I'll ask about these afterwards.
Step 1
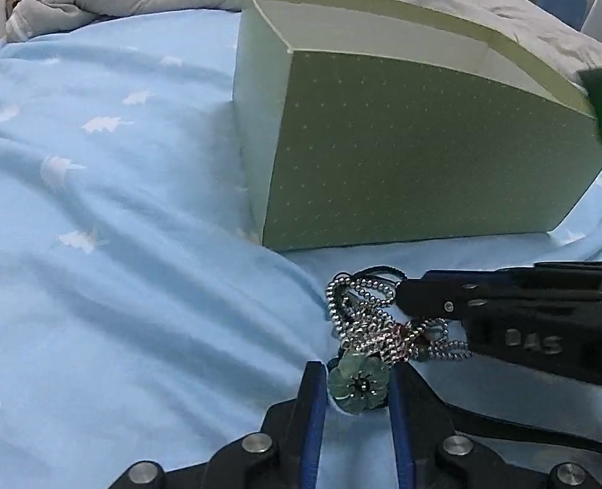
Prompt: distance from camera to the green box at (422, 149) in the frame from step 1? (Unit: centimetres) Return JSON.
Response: {"result_cm": 17}

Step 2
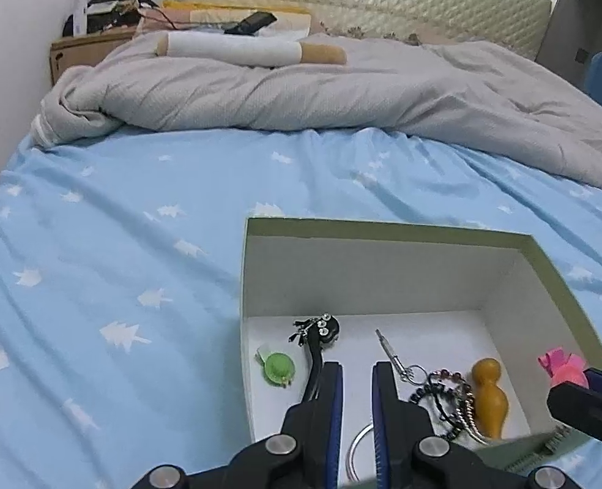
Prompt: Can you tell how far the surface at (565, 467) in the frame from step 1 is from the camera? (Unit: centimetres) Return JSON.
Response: {"result_cm": 5}

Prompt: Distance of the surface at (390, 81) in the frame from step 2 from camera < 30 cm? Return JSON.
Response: {"result": false}

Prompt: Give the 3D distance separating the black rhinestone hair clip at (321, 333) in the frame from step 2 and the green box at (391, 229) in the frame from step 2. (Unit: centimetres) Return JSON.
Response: {"result_cm": 10}

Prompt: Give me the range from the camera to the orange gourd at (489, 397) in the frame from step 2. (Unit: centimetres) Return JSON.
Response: {"result_cm": 25}

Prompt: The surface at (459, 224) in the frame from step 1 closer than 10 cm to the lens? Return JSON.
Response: {"result": false}

